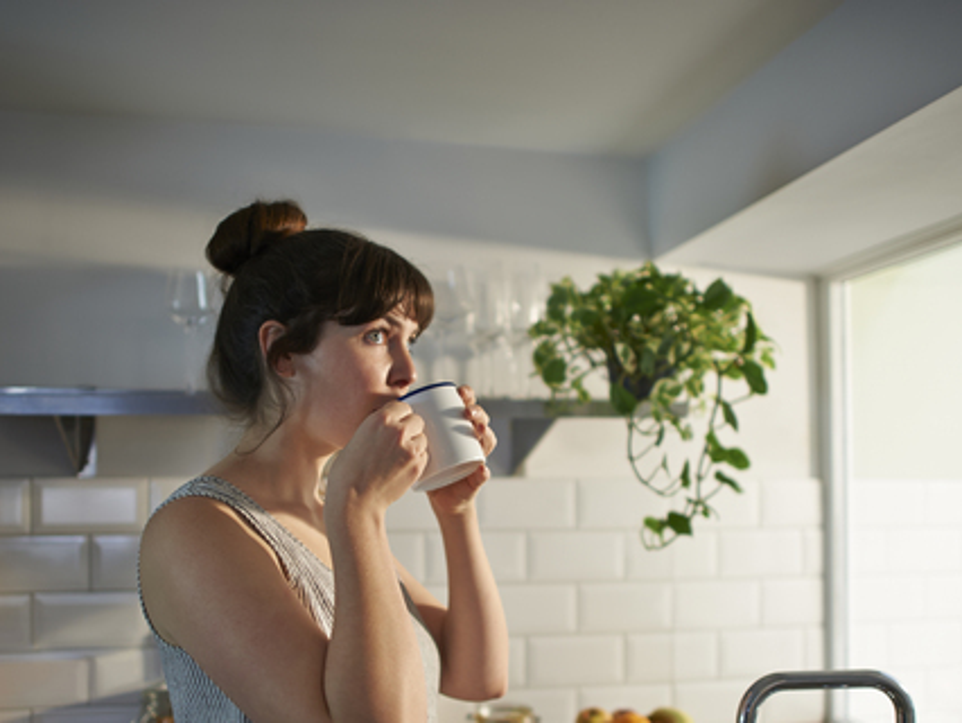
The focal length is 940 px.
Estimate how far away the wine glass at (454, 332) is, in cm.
178.4
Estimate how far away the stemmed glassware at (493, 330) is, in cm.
180.7
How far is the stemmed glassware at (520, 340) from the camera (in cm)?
181.0
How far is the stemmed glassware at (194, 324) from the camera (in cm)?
168.7
